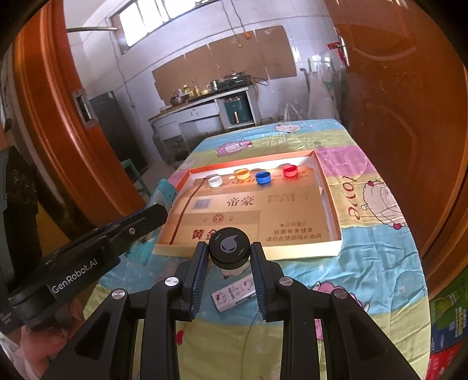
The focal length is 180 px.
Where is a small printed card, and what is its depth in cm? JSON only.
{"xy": [239, 290], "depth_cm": 19.1}
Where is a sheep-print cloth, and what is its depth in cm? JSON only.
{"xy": [377, 264], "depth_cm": 15.7}
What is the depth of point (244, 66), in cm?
164.9
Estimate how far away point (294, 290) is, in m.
0.07
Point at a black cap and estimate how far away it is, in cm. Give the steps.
Pixel: (228, 245)
Edge pixels: (229, 227), (229, 269)
Size in pixels = 269 − 227 = 42 px
Physical size ≈ 3.0 cm
Distance = focal length × physical size ÷ size in pixels = 180 × 3.0 ÷ 42 = 12.9 cm
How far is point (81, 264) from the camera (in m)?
0.06
